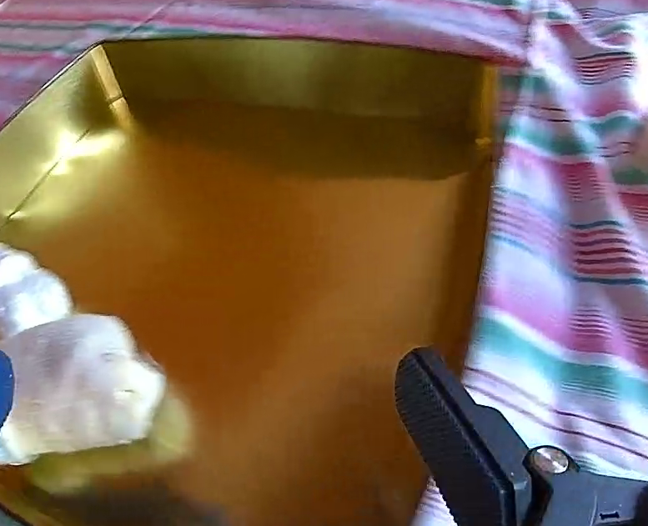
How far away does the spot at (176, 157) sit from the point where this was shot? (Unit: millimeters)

I'd say 299 mm.

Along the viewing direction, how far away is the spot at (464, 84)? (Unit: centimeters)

Estimated at 27 cm.

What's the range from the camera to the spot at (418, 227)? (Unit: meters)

Depth: 0.25 m.

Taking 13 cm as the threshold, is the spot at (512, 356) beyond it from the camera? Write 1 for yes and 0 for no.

1

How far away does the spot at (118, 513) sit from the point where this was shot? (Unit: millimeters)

Close to 176 mm.

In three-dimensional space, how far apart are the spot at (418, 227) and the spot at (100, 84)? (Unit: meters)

They're about 0.24 m apart.

